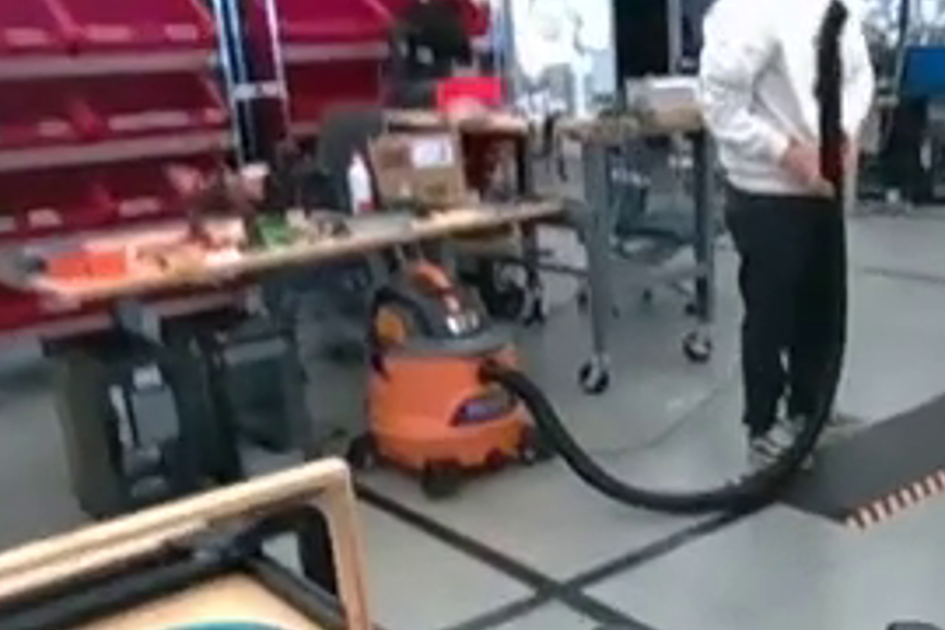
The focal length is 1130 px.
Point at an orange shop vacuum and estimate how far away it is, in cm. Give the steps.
Pixel: (449, 421)
Endpoints: (439, 496), (471, 292)
Size in pixels = sqrt((471 - 439)**2 + (496 - 292)**2) = 206 px
Physical size ~ 65.1 cm
Distance from the camera = focal length * physical size / size in pixels = 1130 * 65.1 / 206 = 357.1 cm
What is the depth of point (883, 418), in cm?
370.8
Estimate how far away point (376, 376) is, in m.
3.319
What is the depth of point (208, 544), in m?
1.014
